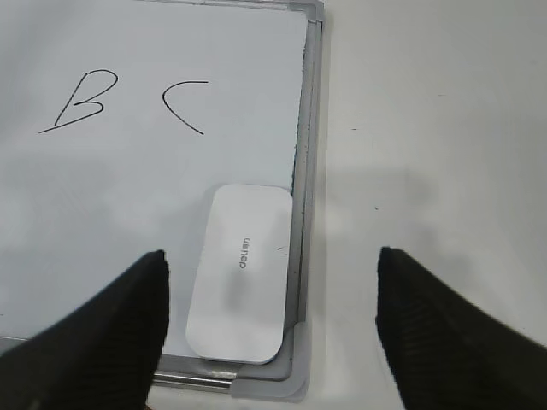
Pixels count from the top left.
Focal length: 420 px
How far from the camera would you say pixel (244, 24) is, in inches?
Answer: 19.7 in or so.
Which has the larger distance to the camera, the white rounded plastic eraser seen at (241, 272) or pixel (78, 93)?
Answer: It's pixel (78, 93).
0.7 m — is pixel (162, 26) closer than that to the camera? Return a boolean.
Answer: True
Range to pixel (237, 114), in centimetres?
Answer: I'd say 41.5 cm.
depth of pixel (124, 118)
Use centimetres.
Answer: About 40.8 cm from the camera.
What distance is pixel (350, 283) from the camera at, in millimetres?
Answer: About 325 mm.
